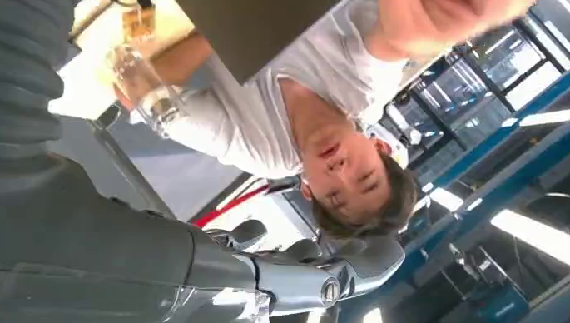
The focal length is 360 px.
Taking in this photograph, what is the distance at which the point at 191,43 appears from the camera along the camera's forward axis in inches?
26.18

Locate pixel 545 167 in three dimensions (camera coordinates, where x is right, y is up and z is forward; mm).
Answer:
(2673, -65, 3512)

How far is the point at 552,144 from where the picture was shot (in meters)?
3.449

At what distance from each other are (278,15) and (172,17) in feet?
1.098

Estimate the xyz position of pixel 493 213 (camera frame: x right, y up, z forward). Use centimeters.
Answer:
(216.2, -53.8, 359.1)

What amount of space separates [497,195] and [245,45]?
3.917 m

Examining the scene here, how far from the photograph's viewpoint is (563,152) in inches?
136.51

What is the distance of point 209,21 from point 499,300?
2.202m

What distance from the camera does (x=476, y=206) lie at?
140.03 inches

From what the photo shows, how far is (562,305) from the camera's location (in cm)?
197.3

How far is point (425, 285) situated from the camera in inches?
143.91

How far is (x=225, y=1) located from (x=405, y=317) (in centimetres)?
393.8

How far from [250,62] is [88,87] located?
38.9 cm

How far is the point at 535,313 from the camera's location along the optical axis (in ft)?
6.568

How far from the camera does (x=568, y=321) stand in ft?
6.557

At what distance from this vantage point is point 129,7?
0.517 metres

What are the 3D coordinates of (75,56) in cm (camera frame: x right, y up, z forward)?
(-28.6, 14.5, 50.5)
